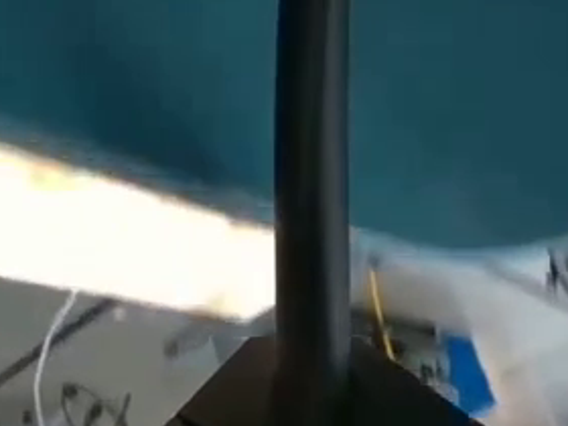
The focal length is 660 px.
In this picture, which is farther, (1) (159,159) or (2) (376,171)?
(2) (376,171)

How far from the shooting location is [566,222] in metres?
0.138

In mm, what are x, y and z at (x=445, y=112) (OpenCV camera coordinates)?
(34, -21, 142)

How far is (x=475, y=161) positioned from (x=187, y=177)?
0.072m

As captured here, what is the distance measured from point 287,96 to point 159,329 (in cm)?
278.0

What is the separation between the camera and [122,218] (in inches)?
11.92

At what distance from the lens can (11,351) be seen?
218.4cm

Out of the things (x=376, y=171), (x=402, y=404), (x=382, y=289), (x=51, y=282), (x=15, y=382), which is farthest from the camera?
(x=382, y=289)

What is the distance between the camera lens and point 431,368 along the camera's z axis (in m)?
3.314

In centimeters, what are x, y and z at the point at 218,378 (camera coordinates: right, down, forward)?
(-0.9, 2.1, 8.3)

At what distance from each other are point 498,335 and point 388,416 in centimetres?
370.3

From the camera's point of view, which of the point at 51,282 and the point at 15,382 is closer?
the point at 51,282

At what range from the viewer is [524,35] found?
0.495 feet

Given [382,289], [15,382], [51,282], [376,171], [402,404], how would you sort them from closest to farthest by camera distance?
1. [402,404]
2. [376,171]
3. [51,282]
4. [15,382]
5. [382,289]

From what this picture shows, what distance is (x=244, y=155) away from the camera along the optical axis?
3.84 inches

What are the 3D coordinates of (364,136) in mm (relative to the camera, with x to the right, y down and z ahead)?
(15, -14, 128)

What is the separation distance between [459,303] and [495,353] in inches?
24.85

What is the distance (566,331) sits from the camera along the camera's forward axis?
3577 millimetres

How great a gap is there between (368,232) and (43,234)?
0.215 metres

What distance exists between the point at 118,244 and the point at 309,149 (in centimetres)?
25.5

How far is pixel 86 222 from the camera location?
0.295 metres

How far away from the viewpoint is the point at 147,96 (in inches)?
3.53
